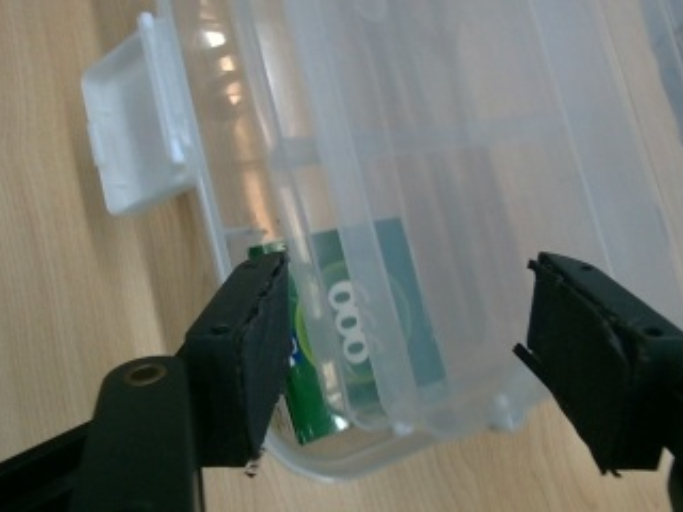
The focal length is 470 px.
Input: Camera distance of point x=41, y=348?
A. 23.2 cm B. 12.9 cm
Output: A
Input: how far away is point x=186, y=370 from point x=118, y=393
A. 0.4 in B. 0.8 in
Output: A
